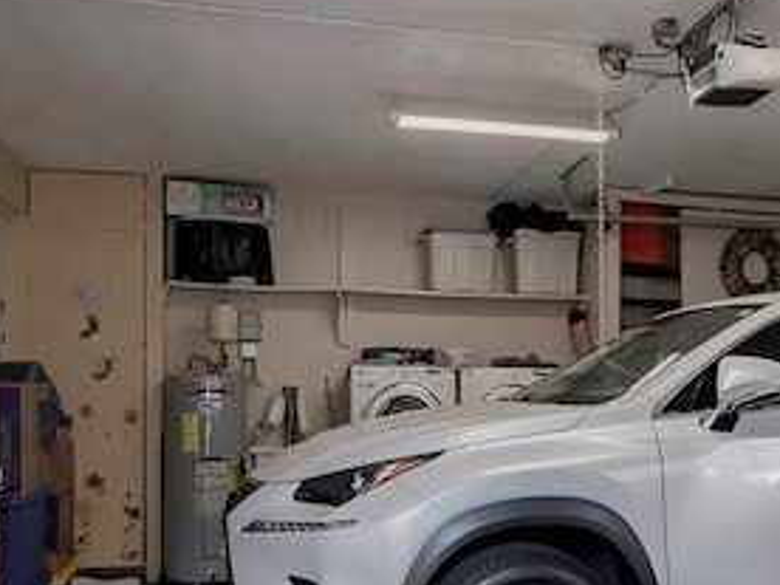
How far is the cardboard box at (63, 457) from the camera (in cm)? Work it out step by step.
Edges: (65, 419), (65, 494)
Real size ≈ 37.1 cm
Size in the image = 494 − 419 = 75 px
Focal length ≈ 870 px
Depth = focal length × real size ÷ size in the image = 870 × 37.1 ÷ 75 = 430.4 cm
